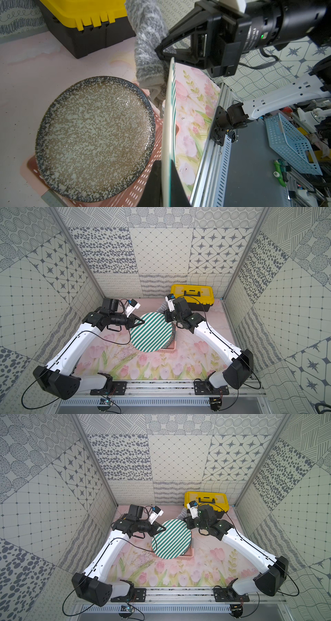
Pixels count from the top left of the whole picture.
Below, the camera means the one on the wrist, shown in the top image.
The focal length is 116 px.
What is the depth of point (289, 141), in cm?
74.0
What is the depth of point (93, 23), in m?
0.324
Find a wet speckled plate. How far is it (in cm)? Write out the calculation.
Position in the image: (95, 139)
Endpoints: (42, 117), (149, 159)
Size in pixels = sqrt((149 - 42)^2 + (159 - 117)^2) = 115 px
Physical size ≈ 26.3 cm
Distance = focal length * physical size / size in pixels = 116 * 26.3 / 115 = 26.5 cm
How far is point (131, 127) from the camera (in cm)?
33.6
